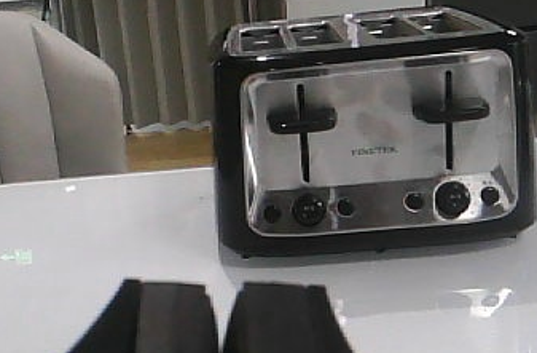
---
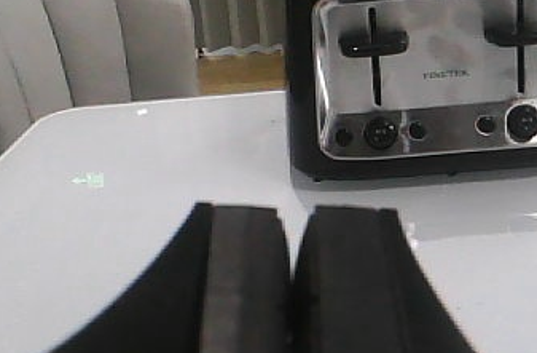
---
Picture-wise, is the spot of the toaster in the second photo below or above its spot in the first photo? Above.
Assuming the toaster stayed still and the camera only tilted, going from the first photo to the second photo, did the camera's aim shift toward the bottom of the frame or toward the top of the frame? Toward the bottom of the frame.
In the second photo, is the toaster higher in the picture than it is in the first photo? Yes.
